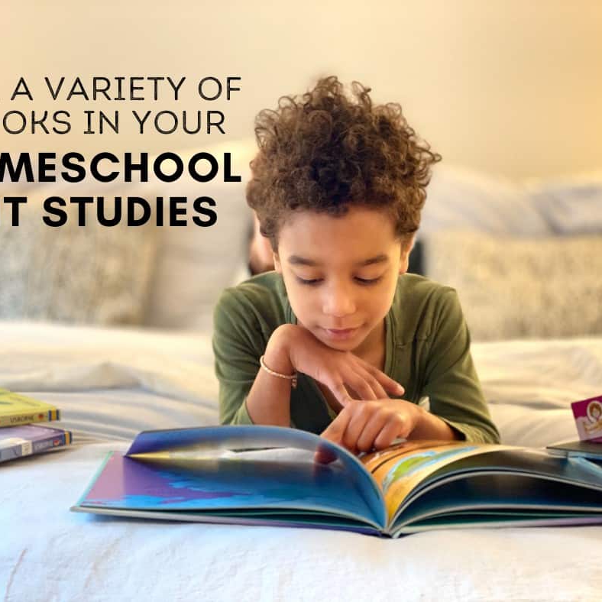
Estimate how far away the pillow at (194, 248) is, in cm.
181.2
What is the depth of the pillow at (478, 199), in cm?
192.9
